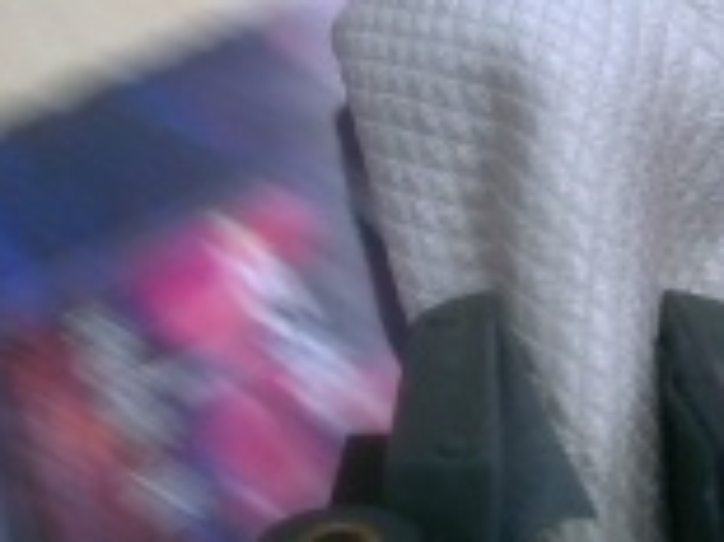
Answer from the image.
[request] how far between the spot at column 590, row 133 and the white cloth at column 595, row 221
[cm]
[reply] 0.8
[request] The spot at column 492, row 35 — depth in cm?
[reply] 9.5
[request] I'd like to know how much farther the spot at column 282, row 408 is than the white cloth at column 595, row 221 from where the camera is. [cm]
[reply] 2.7
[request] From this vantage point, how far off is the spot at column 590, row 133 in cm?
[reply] 9.0
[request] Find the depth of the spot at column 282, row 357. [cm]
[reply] 11.7
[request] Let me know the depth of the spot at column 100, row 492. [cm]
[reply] 11.1
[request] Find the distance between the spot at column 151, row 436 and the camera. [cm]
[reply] 11.3
